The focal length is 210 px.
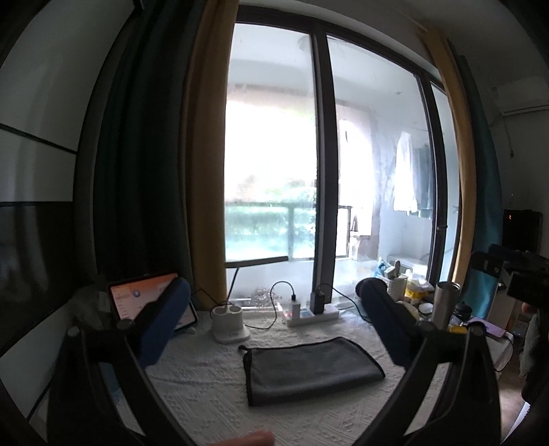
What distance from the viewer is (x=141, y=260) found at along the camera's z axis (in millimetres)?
557

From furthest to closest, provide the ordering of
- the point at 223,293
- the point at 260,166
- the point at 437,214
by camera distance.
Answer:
1. the point at 437,214
2. the point at 260,166
3. the point at 223,293

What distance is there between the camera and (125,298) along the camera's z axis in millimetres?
409

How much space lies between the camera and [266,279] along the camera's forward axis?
81.3cm

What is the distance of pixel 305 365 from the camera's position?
1.330 feet

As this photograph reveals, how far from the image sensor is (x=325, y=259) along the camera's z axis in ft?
2.701

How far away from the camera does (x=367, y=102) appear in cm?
85.8

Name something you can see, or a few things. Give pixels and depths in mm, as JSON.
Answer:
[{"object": "white textured cloth", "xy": [206, 394], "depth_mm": 298}, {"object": "white charging dock", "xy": [228, 323], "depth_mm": 542}]

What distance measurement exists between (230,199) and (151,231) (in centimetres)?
30.0

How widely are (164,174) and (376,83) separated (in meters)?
1.137

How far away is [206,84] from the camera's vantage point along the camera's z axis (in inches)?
20.80

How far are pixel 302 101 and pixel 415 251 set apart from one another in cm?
105.8

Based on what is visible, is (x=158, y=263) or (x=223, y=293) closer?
(x=158, y=263)

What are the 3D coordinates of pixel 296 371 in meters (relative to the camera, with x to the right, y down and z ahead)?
(0.054, 0.339, 0.387)

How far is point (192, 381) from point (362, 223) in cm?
88.8

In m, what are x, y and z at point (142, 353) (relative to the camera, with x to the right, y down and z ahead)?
(-0.052, 0.053, 0.060)

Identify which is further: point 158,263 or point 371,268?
point 371,268

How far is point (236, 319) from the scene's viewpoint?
55.6 centimetres
